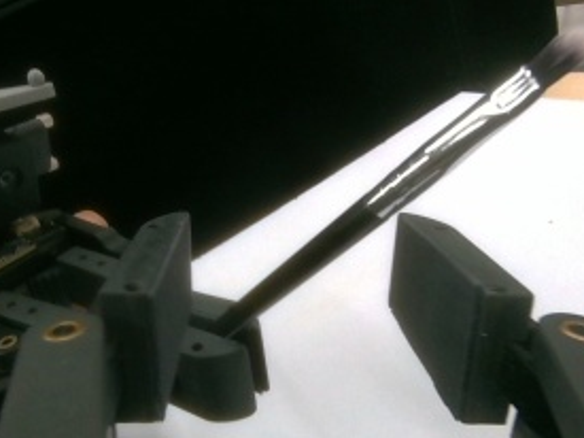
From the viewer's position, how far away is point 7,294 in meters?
0.144

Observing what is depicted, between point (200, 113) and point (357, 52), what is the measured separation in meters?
0.431

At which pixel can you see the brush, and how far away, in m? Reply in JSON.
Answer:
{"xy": [427, 169], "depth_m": 0.083}

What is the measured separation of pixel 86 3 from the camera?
0.904 meters

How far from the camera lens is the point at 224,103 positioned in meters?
1.075

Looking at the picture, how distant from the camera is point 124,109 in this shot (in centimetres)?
98.0

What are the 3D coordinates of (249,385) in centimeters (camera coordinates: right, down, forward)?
(-1.1, 4.3, 11.8)

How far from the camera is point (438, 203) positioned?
404mm

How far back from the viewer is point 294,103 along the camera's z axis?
1153 mm

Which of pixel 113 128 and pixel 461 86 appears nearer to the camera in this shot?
pixel 113 128

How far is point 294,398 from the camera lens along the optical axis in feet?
0.945

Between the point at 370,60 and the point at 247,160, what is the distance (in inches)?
16.02

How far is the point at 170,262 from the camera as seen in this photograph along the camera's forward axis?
8.3 cm

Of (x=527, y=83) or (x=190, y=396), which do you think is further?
(x=190, y=396)

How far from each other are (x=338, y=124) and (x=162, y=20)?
0.509 m

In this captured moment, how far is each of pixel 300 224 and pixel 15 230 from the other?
31.3cm

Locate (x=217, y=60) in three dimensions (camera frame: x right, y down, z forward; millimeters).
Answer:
(-170, -359, 1034)

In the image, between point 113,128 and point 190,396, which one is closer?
point 190,396
